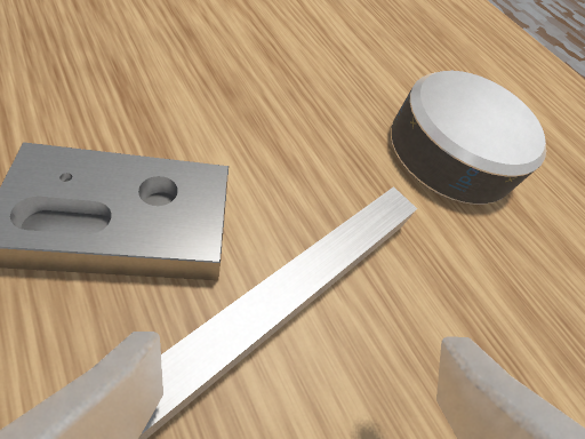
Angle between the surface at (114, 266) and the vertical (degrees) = 0°
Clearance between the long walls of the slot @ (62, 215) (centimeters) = 1.6 centimetres
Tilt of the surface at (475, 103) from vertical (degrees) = 90°
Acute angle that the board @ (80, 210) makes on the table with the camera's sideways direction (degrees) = 2°
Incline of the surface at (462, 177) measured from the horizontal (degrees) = 90°
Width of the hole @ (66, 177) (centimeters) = 0.5 centimetres
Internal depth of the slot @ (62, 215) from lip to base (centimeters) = 1.0 centimetres
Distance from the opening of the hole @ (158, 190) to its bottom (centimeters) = 1.2 centimetres
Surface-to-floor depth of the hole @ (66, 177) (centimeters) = 0.4 centimetres
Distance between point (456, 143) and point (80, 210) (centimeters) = 18.2 centimetres
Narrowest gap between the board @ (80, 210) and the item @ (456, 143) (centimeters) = 10.6 centimetres
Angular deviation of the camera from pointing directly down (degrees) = 35°
